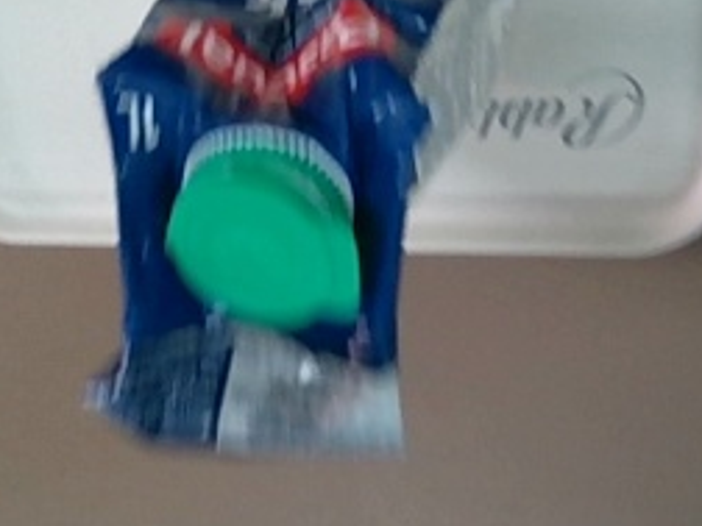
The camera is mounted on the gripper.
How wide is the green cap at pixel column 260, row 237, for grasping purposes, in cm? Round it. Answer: 3 cm or so.
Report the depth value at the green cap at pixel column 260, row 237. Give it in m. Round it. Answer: Estimated at 0.18 m.
